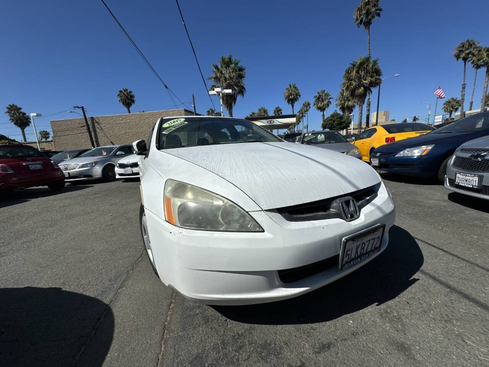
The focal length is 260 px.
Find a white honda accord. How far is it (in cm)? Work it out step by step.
Position in the image: (254, 211)
Opposite edges: (141, 194), (387, 233)
Size in pixels = √((387 - 141)² + (233 - 194)²) = 249 px
Real size ≈ 150.9 cm
Distance from the camera = focal length · real size / size in pixels = 260 · 150.9 / 249 = 157.6 cm
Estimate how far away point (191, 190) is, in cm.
154.3
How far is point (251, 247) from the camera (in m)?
1.38
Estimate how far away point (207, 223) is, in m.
1.45
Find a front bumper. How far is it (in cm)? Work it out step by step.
Position in the image: (259, 255)
Opposite edges: (157, 269), (388, 234)
Size in pixels = √((388 - 157)² + (269 - 234)²) = 234 px
Real size ≈ 130.2 cm
Distance from the camera = focal length · real size / size in pixels = 260 · 130.2 / 234 = 144.7 cm
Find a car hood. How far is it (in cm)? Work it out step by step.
Position in the image: (282, 171)
Opposite edges: (163, 150), (379, 181)
Size in pixels = √((379 - 163)² + (181 - 150)²) = 218 px
Real size ≈ 150.9 cm
Distance from the camera = focal length · real size / size in pixels = 260 · 150.9 / 218 = 180.0 cm
